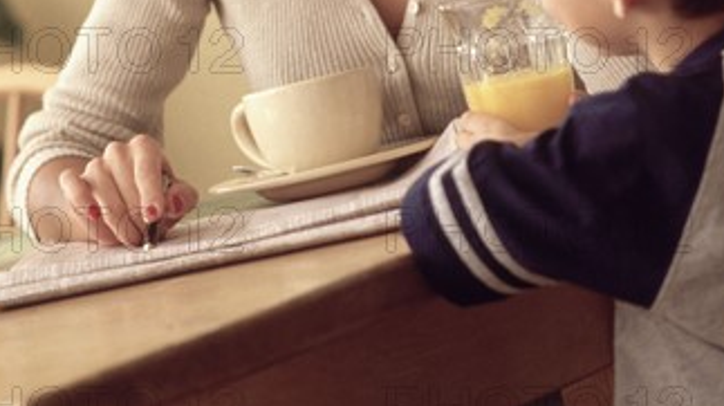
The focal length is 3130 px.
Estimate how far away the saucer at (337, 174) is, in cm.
197.9
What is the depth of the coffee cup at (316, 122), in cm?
200.4
